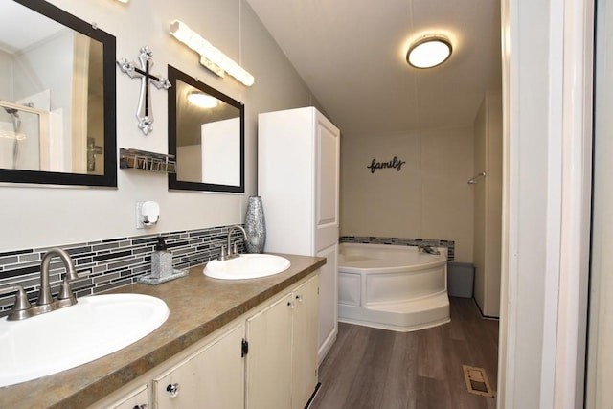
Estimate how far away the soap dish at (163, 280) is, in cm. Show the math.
Edges: (136, 281), (188, 272)
Actual span ≈ 22.1 cm
Span in the image = √((188 - 136)² + (281 - 272)²) = 53 px
Focal length ≈ 270 px
Depth = focal length × actual span / span in the image = 270 × 22.1 / 53 = 112.6 cm
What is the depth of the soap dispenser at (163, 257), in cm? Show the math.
Edges: (161, 236), (161, 278)
Actual span ≈ 17.9 cm
Span in the image = 278 - 236 = 42 px
Depth = focal length × actual span / span in the image = 270 × 17.9 / 42 = 115.1 cm
